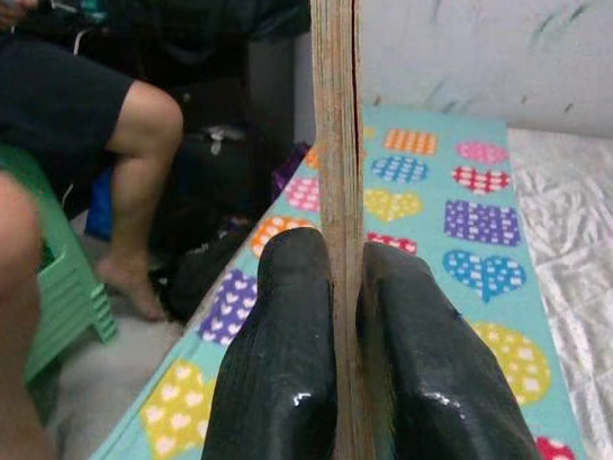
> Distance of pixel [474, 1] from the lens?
1.208 m.
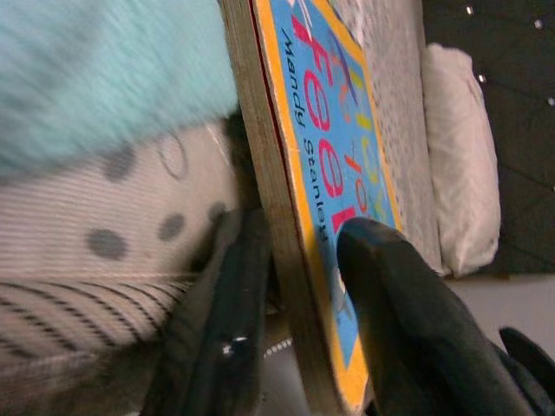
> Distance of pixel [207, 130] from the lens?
0.101 m.
